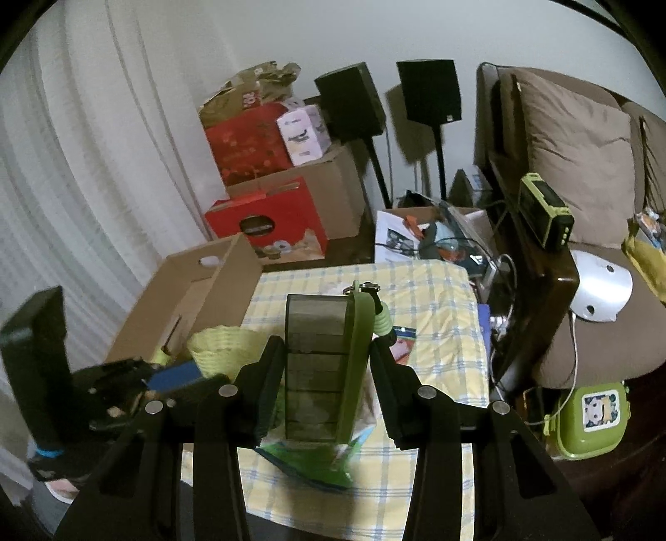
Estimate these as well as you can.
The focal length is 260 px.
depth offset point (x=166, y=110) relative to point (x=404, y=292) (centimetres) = 12.7
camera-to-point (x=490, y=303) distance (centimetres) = 48.6
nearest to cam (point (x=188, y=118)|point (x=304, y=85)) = point (x=188, y=118)
